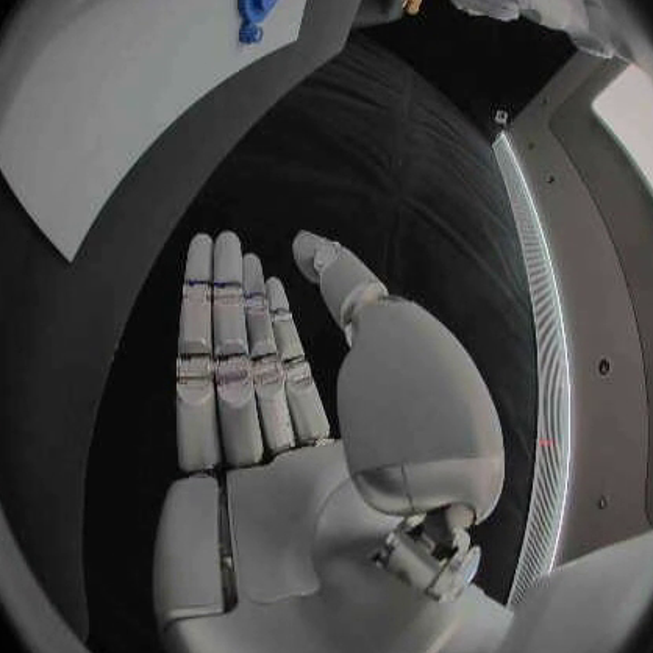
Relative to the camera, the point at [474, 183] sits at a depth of 124.7cm.
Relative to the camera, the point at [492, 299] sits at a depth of 105.1cm.
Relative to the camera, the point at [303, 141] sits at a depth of 83.8cm.
